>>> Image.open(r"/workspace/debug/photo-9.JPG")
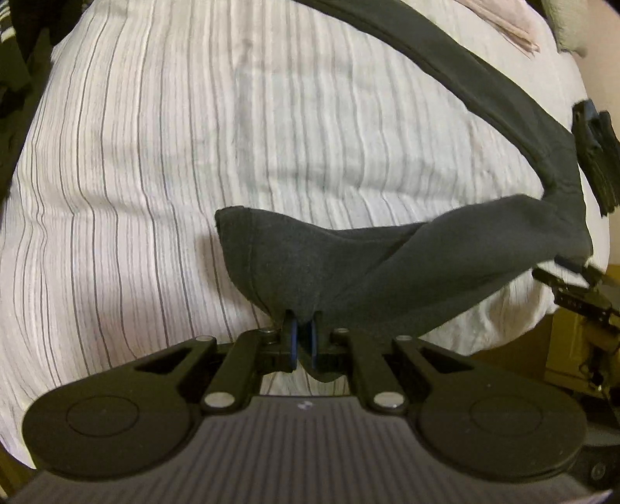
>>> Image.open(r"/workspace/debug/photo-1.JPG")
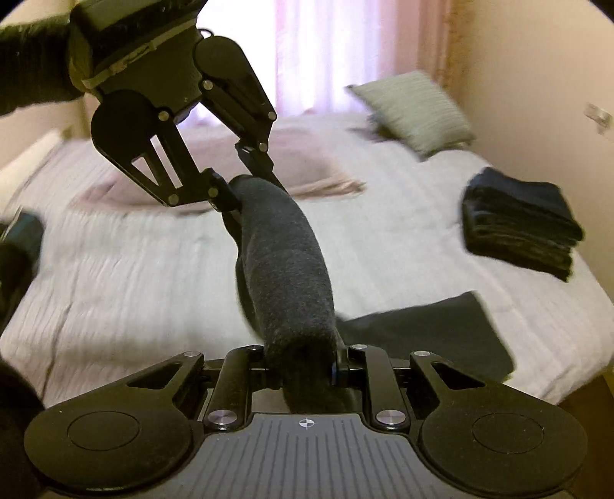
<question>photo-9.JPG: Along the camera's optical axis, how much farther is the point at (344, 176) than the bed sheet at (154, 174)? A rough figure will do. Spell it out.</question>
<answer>six centimetres</answer>
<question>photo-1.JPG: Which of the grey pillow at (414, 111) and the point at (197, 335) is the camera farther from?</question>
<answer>the grey pillow at (414, 111)</answer>
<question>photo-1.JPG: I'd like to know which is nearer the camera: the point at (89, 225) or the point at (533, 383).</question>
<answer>the point at (533, 383)</answer>
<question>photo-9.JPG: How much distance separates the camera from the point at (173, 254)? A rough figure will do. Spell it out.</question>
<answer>twenty-two centimetres</answer>
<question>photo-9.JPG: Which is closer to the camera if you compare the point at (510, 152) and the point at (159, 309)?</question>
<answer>the point at (159, 309)</answer>
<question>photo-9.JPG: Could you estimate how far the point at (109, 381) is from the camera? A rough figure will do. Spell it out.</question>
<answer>six centimetres</answer>
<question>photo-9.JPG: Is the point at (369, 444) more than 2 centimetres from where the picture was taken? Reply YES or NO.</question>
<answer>YES</answer>
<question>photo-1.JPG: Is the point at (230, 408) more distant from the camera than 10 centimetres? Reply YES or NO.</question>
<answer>NO</answer>
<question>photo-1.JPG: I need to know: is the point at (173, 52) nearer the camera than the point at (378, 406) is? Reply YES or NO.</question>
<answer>NO</answer>
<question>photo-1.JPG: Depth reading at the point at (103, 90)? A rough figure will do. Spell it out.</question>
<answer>fifteen centimetres</answer>
